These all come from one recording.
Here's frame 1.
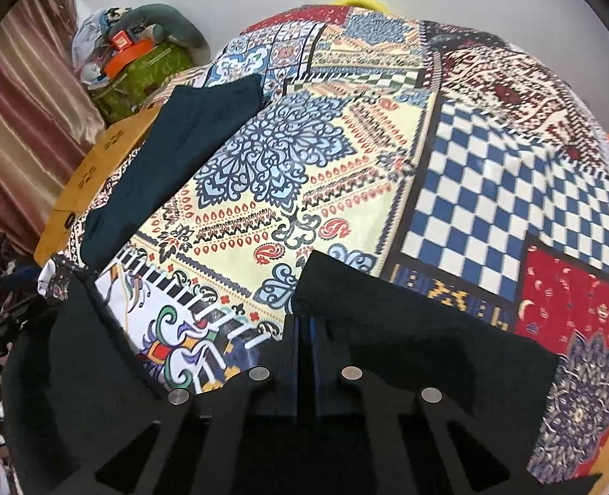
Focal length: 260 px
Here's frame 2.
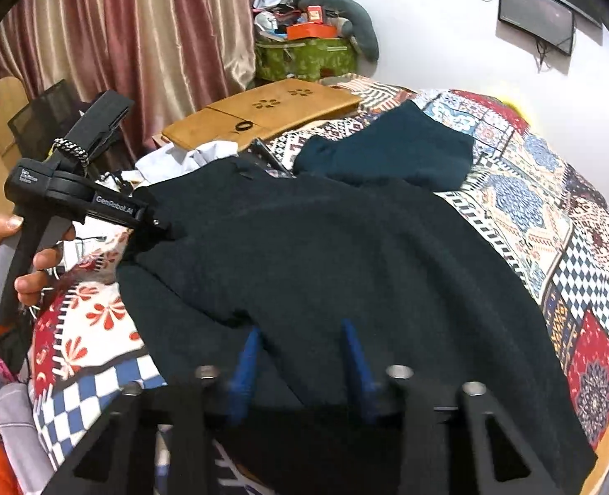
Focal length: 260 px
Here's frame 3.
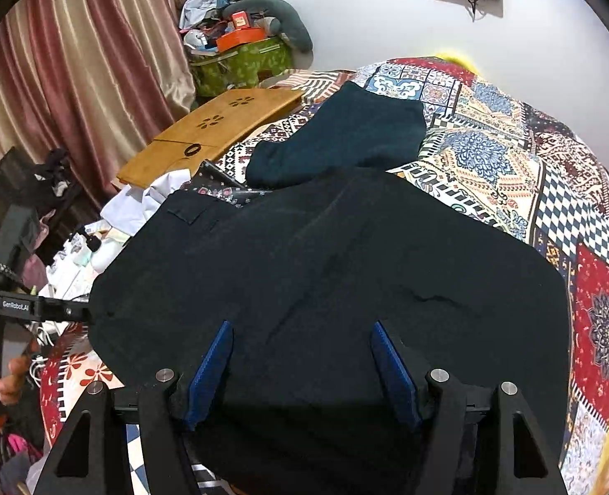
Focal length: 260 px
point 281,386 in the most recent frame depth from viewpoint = 10.8 cm
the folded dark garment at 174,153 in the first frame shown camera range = 28.8 cm
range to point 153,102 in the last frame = 116.9 cm
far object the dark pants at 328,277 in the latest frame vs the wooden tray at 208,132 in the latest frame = the wooden tray
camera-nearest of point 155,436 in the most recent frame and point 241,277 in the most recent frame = point 155,436 in the most recent frame
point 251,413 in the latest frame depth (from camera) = 9.9 cm
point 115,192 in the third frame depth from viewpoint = 116.3 cm
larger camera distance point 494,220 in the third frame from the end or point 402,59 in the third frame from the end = point 402,59 in the third frame from the end
